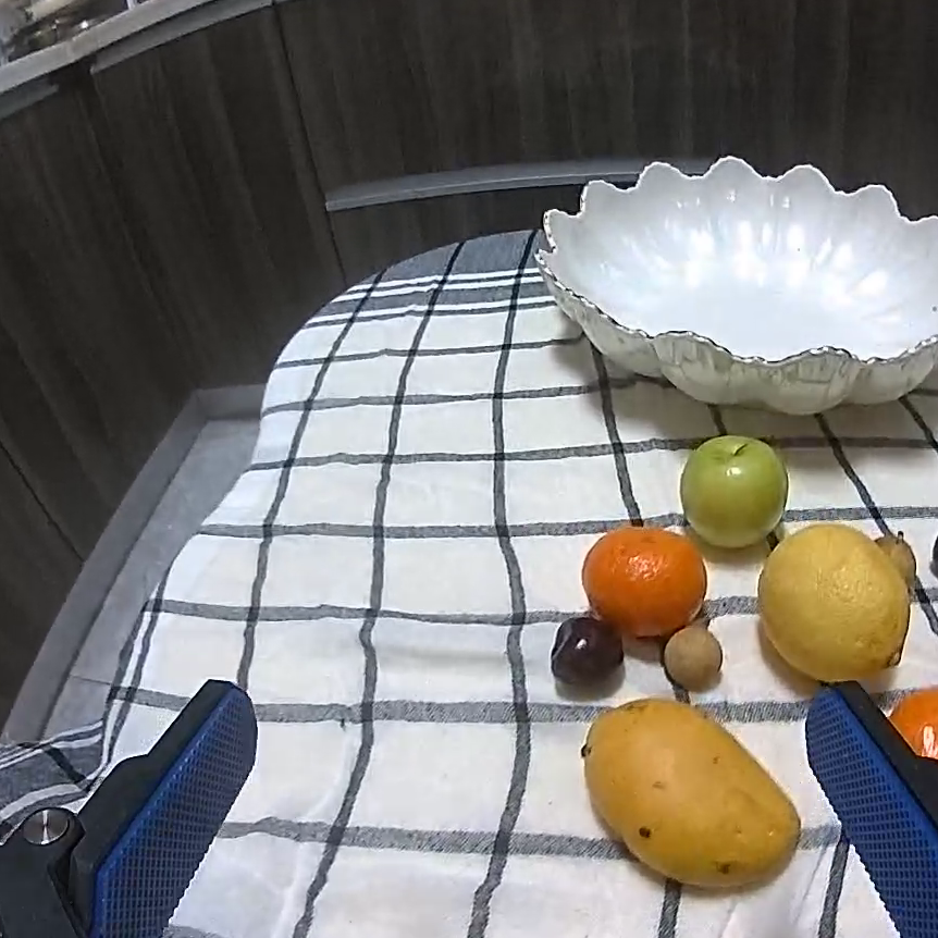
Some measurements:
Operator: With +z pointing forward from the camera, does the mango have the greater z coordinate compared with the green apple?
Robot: no
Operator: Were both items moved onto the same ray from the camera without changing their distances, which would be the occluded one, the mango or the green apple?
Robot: the green apple
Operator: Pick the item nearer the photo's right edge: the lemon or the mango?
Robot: the lemon
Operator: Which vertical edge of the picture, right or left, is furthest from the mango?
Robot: left
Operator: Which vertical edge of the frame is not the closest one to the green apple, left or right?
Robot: left
